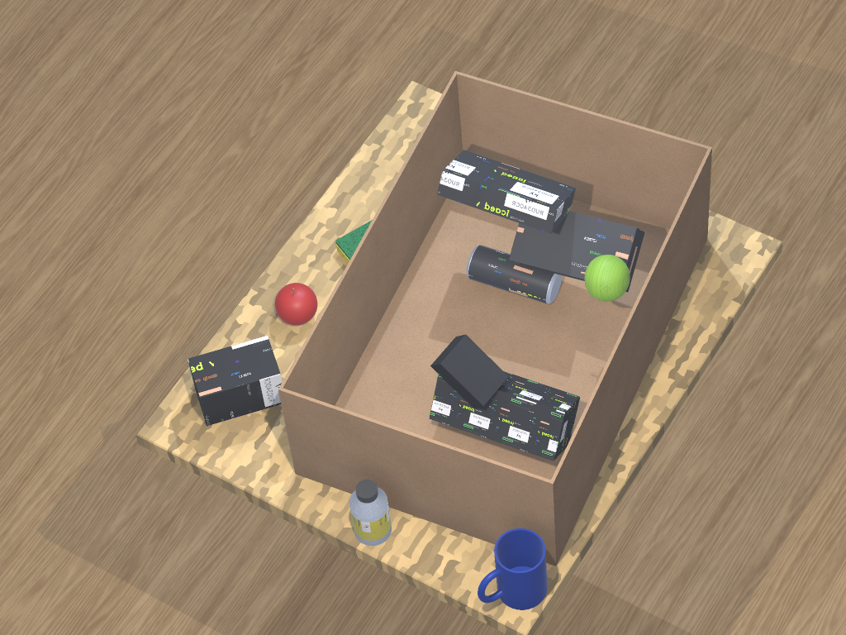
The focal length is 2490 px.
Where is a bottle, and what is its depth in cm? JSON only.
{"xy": [370, 513], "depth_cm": 340.2}
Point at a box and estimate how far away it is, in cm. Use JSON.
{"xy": [513, 415], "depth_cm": 347.9}
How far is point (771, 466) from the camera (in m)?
4.591
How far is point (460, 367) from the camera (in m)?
3.451
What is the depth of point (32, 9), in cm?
535.5
